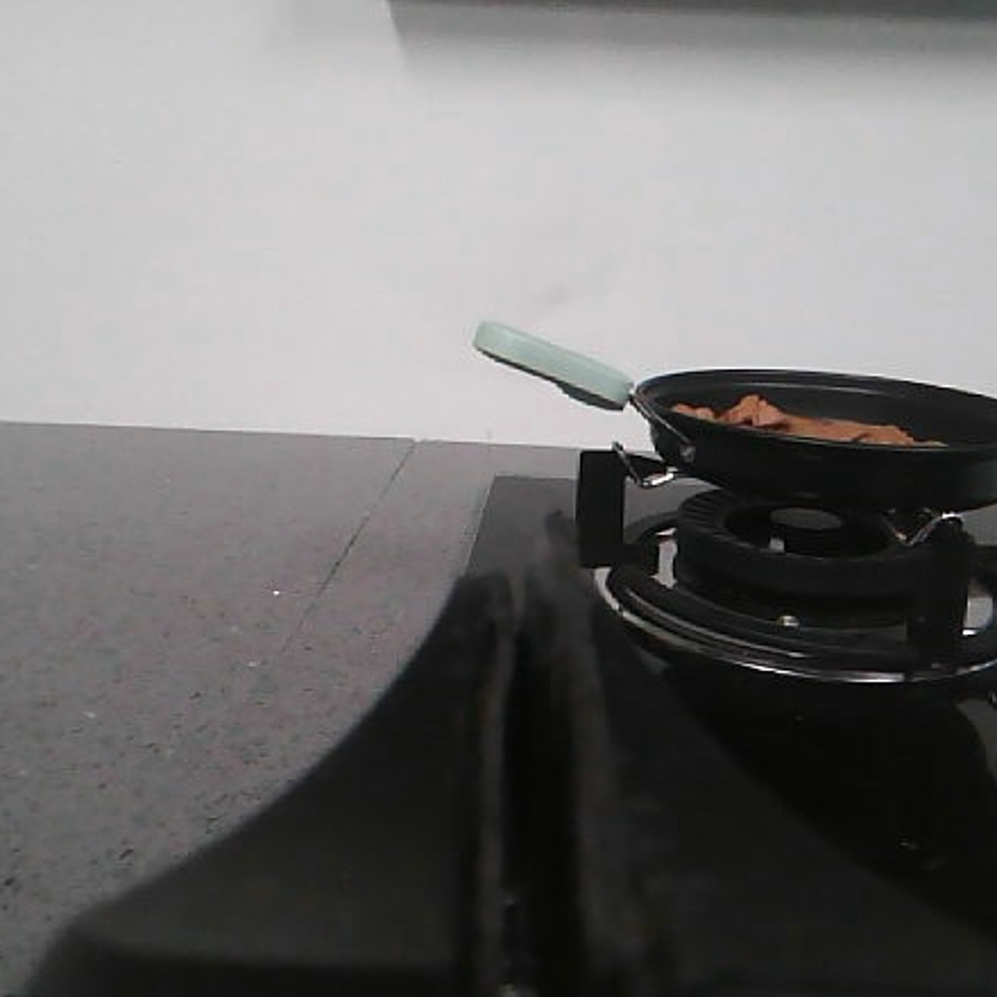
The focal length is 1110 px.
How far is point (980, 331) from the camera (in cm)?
72.9
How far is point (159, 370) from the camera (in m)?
0.759
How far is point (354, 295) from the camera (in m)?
0.743
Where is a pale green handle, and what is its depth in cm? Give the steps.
Pixel: (554, 363)
Opposite edges: (474, 332), (628, 398)
Size in pixels = √((628 - 474)² + (398 - 332)²) = 168 px
Actual size ≈ 6.3 cm
Depth = focal length × actual size / size in pixels = 1110 × 6.3 / 168 = 41.6 cm
